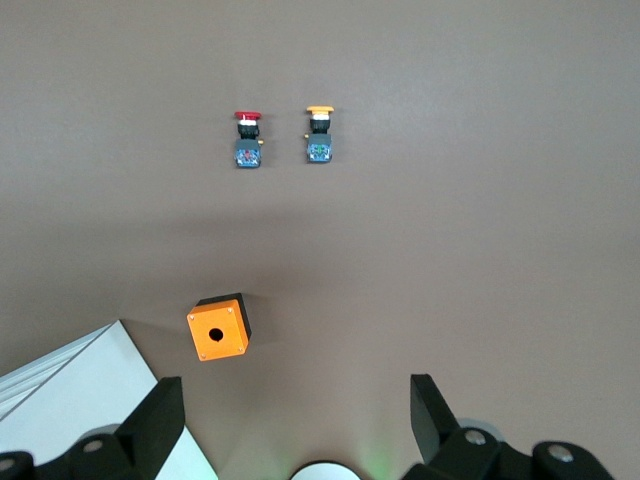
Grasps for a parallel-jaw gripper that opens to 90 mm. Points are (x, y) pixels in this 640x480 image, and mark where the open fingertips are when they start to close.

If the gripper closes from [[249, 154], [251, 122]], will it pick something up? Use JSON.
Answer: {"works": false, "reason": "too_narrow"}

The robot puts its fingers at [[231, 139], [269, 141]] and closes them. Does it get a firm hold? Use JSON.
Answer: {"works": true}

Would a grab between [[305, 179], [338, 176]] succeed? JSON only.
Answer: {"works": false, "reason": "misses"}

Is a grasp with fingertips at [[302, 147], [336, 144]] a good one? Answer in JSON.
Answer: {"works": true}

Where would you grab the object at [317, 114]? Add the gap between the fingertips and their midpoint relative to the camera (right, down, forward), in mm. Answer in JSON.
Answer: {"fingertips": [[302, 135], [337, 136]], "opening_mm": 51, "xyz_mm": [-3, -155, 567]}

